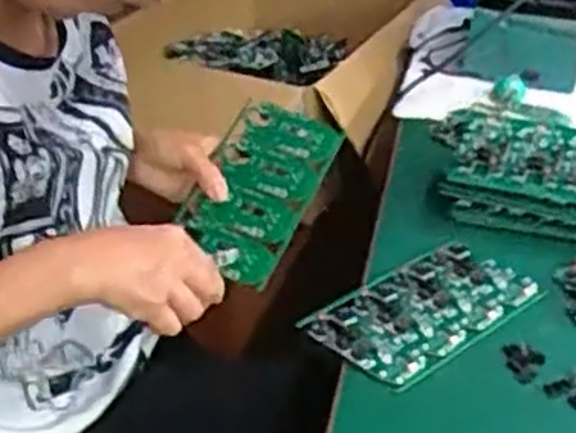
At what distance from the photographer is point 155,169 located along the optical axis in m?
0.911

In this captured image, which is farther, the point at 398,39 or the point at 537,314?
the point at 398,39

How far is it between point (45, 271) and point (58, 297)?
24mm

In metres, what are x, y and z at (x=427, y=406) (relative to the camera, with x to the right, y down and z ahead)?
(0.100, 0.136, 0.677)

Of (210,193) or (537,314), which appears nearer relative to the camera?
(537,314)

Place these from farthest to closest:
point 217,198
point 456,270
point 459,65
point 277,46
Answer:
point 277,46 > point 459,65 > point 217,198 > point 456,270

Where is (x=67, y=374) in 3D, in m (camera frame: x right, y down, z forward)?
(-0.197, 0.141, 0.826)

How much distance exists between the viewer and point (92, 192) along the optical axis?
777 millimetres

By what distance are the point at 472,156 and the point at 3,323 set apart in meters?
0.453

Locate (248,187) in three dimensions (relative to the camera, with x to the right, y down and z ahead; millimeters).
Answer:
(-39, -28, 900)

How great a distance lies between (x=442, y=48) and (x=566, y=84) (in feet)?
0.591

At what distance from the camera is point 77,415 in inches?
32.51

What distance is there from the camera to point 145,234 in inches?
28.93

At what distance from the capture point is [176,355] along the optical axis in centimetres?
90.4

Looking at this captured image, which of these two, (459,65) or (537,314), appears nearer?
(537,314)

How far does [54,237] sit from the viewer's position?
74.9 centimetres

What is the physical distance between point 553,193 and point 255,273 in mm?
286

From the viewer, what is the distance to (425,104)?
116.4 centimetres

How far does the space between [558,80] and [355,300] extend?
0.570 metres

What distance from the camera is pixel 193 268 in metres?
0.731

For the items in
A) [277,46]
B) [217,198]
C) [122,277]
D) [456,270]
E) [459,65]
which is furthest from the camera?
[277,46]

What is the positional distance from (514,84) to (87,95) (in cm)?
55.1

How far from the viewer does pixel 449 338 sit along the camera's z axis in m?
0.738
